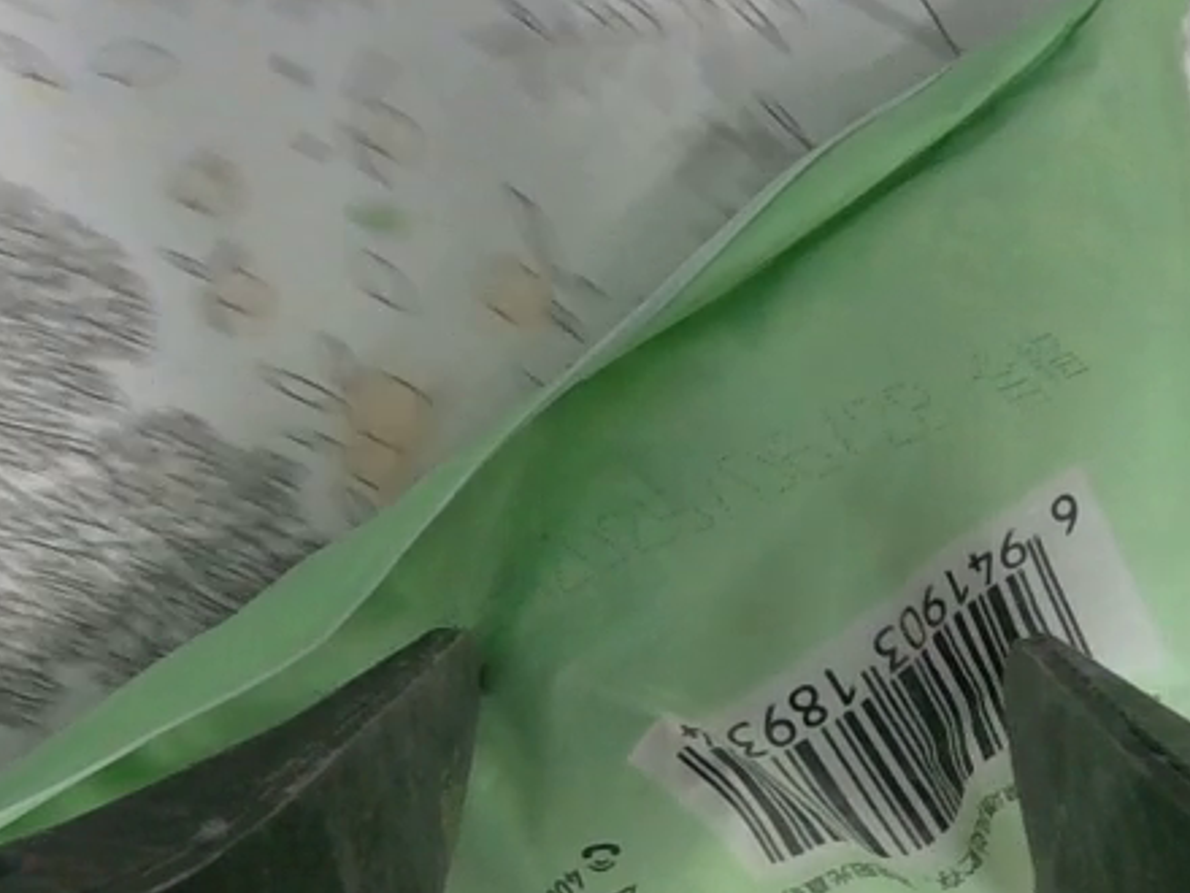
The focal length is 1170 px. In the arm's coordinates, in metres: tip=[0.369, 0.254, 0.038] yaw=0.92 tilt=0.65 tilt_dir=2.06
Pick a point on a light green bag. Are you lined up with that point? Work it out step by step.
Light green bag: pixel (899, 466)
Spot straight below the gripper: (740, 663)
Error right in the image ~ 0.021 m
Error up in the image ~ 0.024 m
Image right, in the arm's axes = (cos(yaw), sin(yaw)) = (cos(0.92), sin(0.92)) = (0.606, 0.796)
Image up, in the arm's axes = (-sin(yaw), cos(yaw)) = (-0.796, 0.606)
Move = error right * image right + error up * image up = 0.021 * (0.606, 0.796) + 0.024 * (-0.796, 0.606) = (-0.006, 0.031) m
Target = tip + move = (0.369, 0.254) + (-0.006, 0.031) = (0.363, 0.285) m
Distance to move = sqrt((-0.006)**2 + 0.031**2) = 0.032 m
Lined up (within 0.02 m)? 0.032 >= 0.02, so no
